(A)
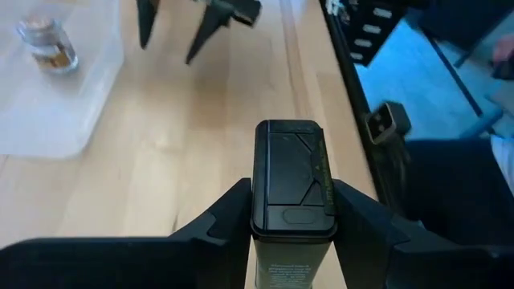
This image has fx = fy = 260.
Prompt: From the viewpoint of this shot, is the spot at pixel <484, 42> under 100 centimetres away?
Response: no

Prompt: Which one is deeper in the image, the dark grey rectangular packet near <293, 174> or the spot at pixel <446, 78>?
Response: the spot at pixel <446, 78>

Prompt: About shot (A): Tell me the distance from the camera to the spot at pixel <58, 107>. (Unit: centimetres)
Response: 29.4 centimetres

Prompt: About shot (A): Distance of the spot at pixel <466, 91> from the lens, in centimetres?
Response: 201.2 centimetres

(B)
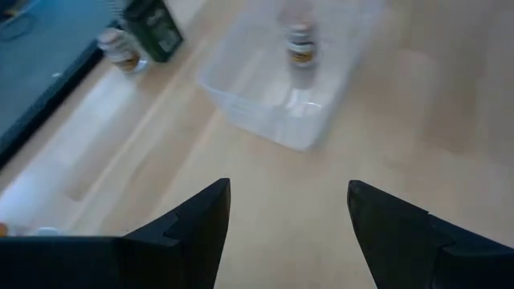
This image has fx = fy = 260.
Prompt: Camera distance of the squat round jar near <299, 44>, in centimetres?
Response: 31.3 centimetres

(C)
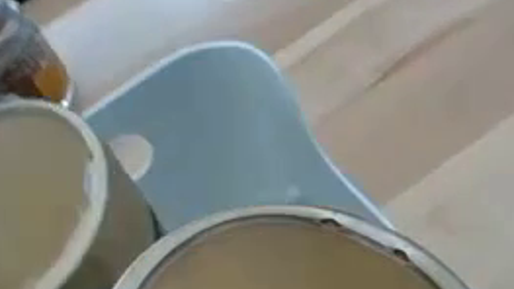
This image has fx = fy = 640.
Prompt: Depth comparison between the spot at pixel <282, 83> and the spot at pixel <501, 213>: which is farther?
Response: the spot at pixel <501, 213>

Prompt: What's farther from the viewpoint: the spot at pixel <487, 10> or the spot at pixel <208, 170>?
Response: the spot at pixel <487, 10>

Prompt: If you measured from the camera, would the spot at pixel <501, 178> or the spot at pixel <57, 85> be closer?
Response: the spot at pixel <501, 178>

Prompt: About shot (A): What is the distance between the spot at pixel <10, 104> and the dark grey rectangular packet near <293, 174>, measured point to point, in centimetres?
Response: 34.5 centimetres

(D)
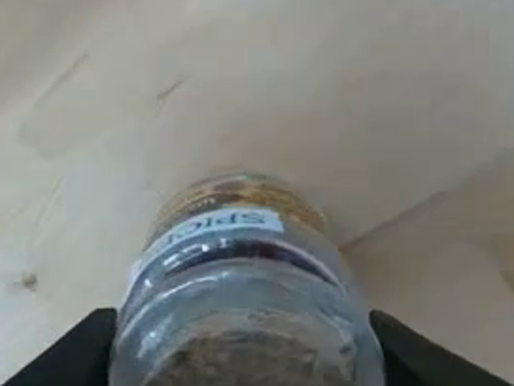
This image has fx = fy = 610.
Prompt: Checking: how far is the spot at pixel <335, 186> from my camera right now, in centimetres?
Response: 13.0 centimetres

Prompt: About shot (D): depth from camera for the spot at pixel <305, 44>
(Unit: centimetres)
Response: 12.3 centimetres

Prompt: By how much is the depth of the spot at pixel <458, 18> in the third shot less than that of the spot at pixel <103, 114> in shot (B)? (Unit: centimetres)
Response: 9.0 centimetres

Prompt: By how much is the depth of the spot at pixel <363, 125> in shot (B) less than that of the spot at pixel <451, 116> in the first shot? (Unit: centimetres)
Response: 150.7 centimetres

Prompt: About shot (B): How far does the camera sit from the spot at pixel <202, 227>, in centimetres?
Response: 7.1 centimetres

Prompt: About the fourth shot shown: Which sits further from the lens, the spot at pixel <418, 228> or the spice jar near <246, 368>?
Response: the spot at pixel <418, 228>

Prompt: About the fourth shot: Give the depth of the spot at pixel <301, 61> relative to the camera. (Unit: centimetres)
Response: 12.4 centimetres

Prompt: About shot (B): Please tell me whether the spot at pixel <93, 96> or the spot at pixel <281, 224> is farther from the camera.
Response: the spot at pixel <93, 96>

